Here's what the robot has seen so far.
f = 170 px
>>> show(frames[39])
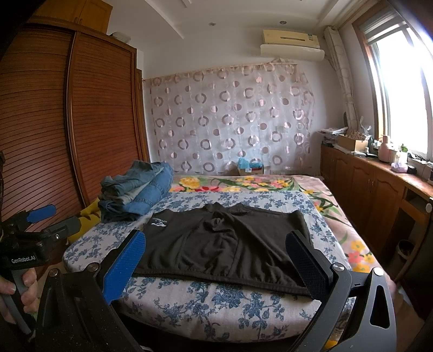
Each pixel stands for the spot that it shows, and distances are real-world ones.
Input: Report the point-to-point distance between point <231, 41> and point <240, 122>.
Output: roughly 1.20 meters
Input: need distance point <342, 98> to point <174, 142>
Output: roughly 2.46 meters
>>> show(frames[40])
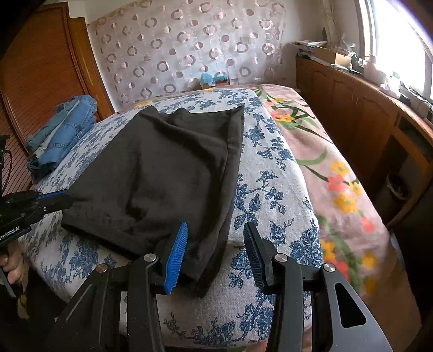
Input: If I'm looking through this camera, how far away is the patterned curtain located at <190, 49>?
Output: roughly 1.44 meters
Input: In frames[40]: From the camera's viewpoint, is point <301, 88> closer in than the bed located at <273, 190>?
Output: no
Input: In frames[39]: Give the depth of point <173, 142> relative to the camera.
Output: roughly 2.24 meters
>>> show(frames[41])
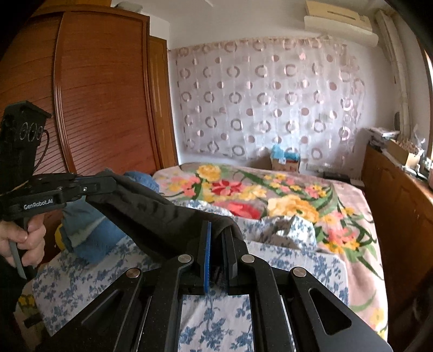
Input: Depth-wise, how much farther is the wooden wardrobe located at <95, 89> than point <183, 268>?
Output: roughly 0.60 meters
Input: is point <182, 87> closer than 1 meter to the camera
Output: no
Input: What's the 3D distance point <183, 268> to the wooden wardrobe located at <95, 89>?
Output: roughly 1.08 meters
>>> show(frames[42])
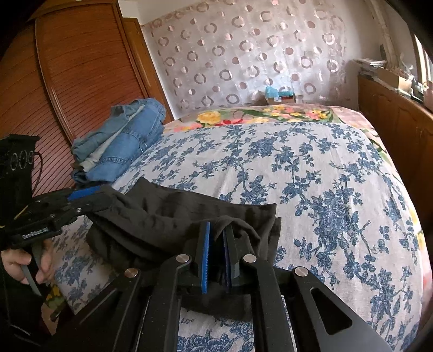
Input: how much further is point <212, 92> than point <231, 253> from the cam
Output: roughly 1.77 meters
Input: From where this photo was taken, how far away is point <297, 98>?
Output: roughly 1.54 meters
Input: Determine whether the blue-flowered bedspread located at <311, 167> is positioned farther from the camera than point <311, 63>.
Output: no
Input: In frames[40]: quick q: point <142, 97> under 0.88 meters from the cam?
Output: no
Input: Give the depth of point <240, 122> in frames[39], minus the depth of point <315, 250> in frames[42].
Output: 1.87 meters
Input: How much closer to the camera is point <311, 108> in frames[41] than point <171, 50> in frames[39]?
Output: 0.37 meters
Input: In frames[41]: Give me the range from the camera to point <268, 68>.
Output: roughly 1.42 meters
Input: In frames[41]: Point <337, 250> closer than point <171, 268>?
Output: no
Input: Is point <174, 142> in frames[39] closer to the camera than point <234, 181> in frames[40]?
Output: no
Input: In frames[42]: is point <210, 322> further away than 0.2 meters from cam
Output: no
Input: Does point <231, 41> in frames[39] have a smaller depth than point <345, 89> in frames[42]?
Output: no
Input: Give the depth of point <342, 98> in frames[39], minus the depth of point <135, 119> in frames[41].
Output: 0.57 meters
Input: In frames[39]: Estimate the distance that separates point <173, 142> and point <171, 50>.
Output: roughly 1.42 meters
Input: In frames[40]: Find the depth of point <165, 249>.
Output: roughly 0.09 meters
